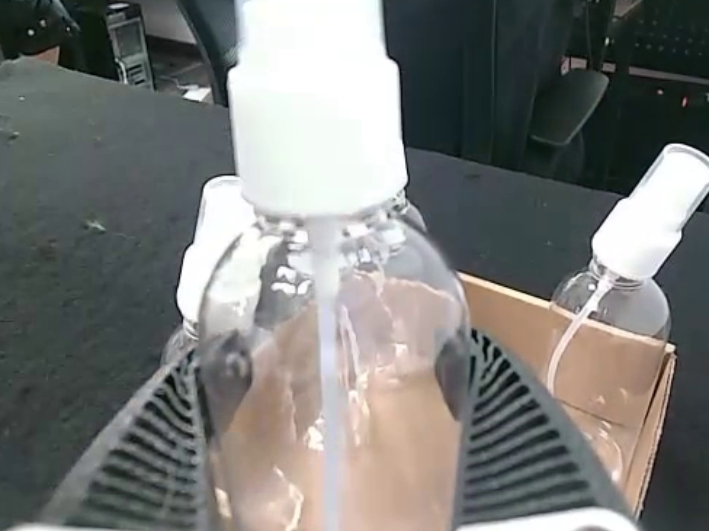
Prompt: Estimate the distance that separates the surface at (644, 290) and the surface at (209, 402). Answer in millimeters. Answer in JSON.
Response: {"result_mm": 164}

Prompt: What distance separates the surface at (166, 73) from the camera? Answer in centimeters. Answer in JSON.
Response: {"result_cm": 209.0}

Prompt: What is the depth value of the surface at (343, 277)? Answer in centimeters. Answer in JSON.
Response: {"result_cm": 10.2}

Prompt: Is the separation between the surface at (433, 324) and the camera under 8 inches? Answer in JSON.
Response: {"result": true}

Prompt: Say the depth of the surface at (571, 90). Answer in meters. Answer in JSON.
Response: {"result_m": 0.832}

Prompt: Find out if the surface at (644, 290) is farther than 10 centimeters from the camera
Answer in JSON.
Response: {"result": true}

